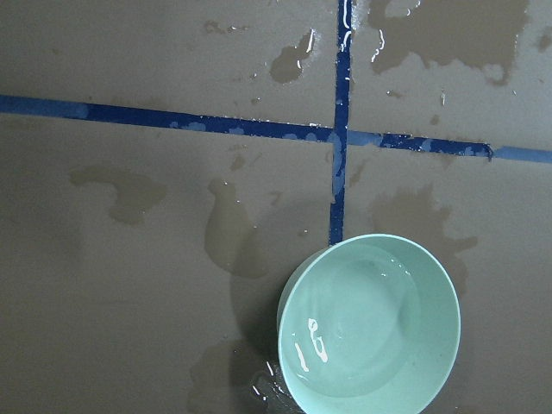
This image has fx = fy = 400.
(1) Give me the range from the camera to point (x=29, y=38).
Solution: 22.3 centimeters
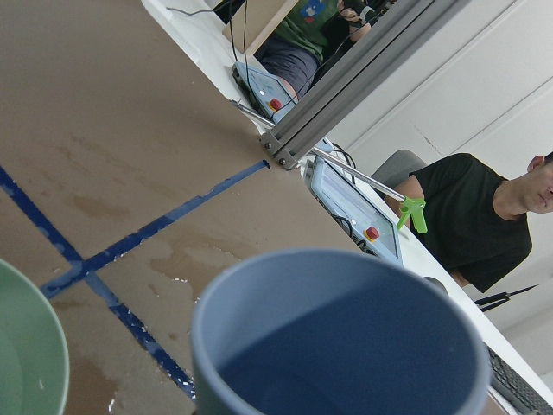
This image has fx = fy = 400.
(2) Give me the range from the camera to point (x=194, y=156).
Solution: 45.0 centimeters
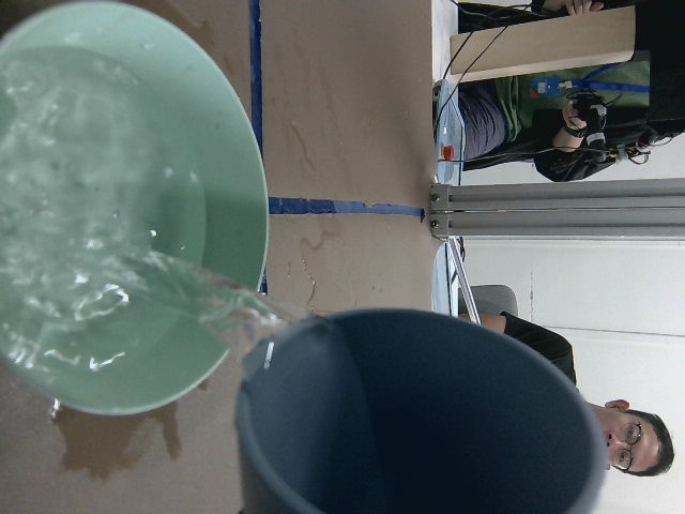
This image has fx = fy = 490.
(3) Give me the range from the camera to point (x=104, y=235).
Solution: 17.6 centimeters
